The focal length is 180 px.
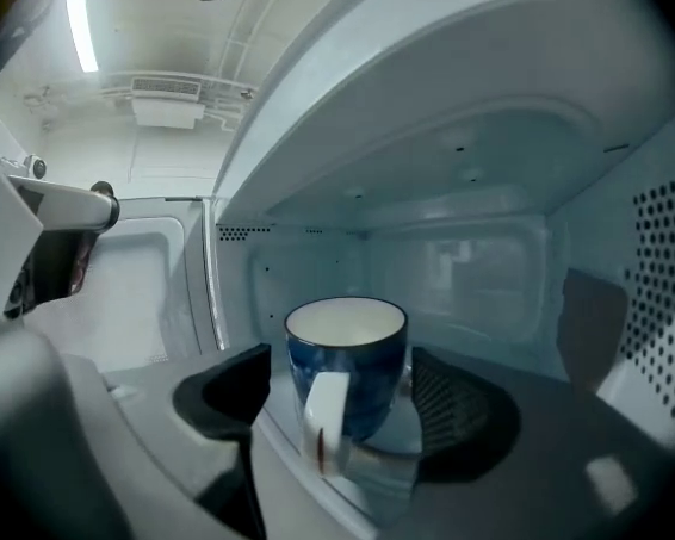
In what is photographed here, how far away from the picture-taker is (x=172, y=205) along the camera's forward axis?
0.481 feet

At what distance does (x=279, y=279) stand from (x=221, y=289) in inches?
3.16

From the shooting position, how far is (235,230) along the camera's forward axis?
19.2 centimetres

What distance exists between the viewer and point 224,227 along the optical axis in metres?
0.182

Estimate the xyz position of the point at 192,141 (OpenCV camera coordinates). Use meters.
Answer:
(-2.294, -1.986, 1.961)

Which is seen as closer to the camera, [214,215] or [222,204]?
[222,204]

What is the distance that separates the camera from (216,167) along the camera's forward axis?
2287 mm

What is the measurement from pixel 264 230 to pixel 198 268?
92 mm

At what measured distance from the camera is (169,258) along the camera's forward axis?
0.155m

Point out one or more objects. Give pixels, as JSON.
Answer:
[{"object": "blue cup", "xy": [345, 367]}]

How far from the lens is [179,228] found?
0.156m

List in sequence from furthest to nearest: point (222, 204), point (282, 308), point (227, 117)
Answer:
point (227, 117) → point (282, 308) → point (222, 204)

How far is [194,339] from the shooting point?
17.8cm

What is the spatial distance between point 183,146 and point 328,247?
3398 mm

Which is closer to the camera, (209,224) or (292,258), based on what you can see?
(209,224)

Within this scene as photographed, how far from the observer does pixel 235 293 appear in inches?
7.98

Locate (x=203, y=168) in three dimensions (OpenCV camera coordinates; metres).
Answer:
(-2.097, -1.546, 2.164)

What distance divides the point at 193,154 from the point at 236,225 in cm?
328.5
